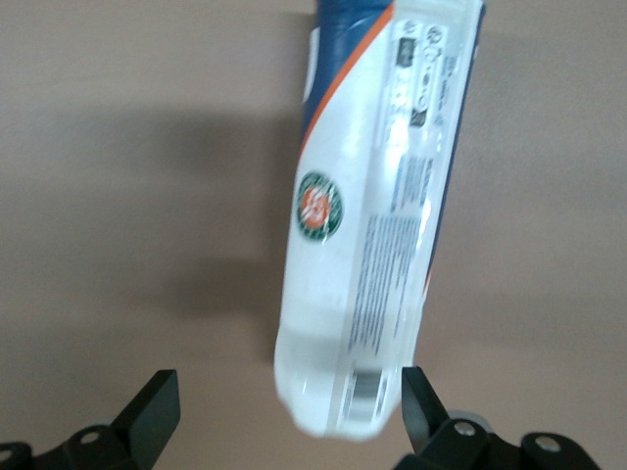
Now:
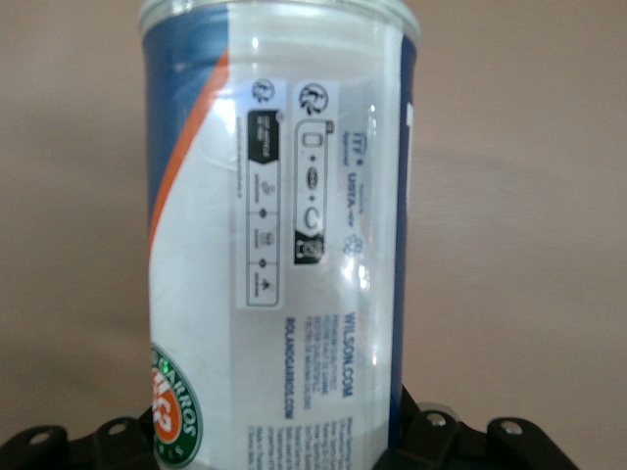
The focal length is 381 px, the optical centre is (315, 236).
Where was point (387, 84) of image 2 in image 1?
moved
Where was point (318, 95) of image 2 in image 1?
moved
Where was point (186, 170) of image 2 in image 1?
moved
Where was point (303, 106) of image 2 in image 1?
moved
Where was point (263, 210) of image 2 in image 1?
moved
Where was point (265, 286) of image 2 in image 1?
moved
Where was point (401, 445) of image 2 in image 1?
on the gripper
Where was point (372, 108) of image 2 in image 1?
moved
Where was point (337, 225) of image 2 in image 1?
moved
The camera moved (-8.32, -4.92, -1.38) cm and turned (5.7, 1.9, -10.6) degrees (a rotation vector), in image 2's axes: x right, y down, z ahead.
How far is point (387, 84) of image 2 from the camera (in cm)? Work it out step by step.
In image 1: it moved, so can't triangulate
Estimated depth ~ 8.7 cm
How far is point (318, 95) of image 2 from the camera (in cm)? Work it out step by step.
In image 1: it moved, so can't triangulate
Estimated depth ~ 8.1 cm
